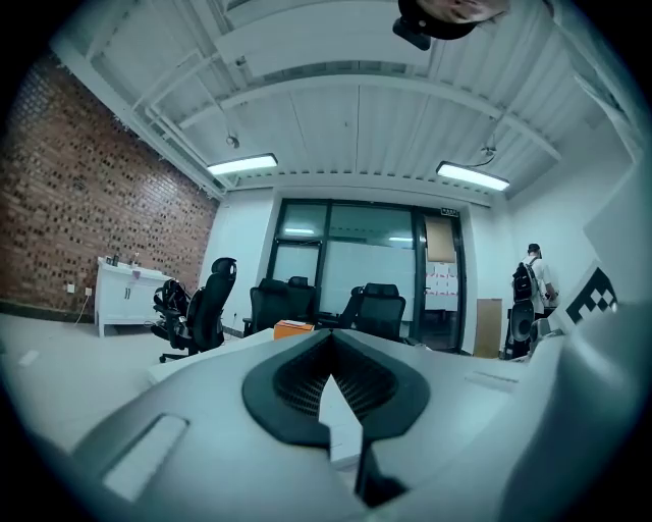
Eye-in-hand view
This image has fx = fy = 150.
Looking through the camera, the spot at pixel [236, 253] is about 239 centimeters away.
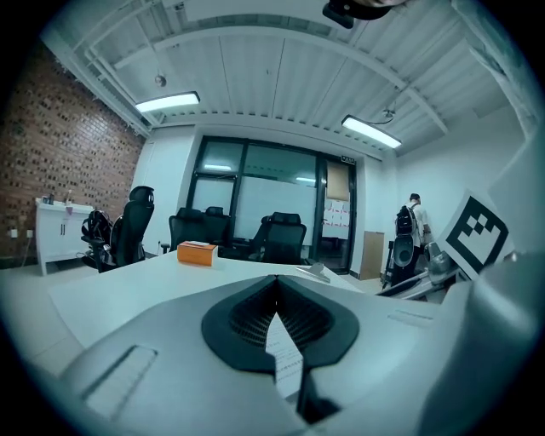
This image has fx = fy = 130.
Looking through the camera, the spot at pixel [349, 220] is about 252 centimeters away.
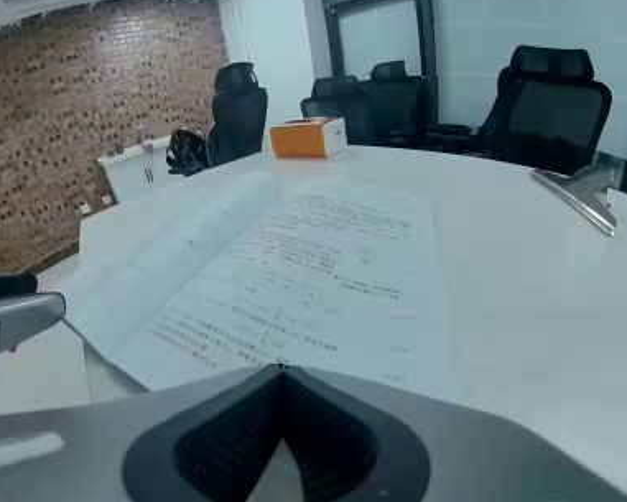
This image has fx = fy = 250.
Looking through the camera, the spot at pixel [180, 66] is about 210 centimeters away.
